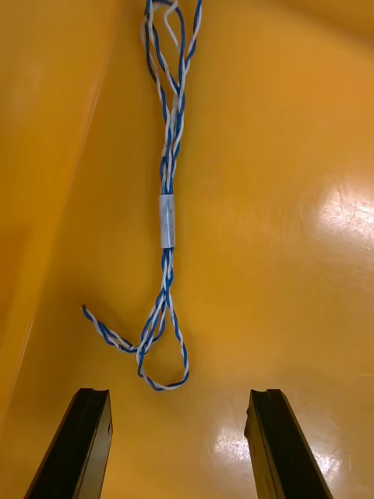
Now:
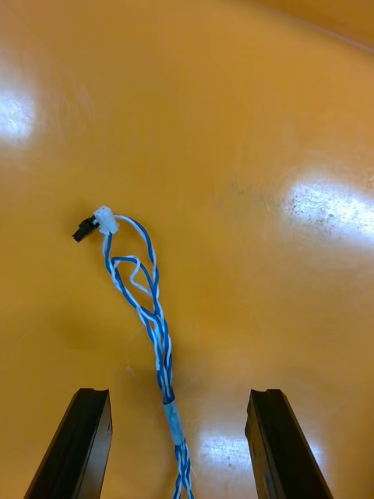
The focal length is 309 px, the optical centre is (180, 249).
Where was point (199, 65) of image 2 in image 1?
out of view
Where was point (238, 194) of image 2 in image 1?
out of view
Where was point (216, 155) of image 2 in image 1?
out of view
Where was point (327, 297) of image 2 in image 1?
out of view
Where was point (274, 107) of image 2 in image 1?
out of view
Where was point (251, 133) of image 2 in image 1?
out of view
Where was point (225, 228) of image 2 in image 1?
out of view
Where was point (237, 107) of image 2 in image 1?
out of view
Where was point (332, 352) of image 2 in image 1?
out of view
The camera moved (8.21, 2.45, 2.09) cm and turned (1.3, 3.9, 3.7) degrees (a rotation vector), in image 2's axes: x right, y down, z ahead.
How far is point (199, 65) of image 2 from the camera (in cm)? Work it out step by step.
Same point in image 1: out of view, so can't triangulate
Depth ≈ 10.5 cm
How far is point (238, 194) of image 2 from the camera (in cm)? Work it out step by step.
Same point in image 1: out of view, so can't triangulate
Depth ≈ 11.4 cm
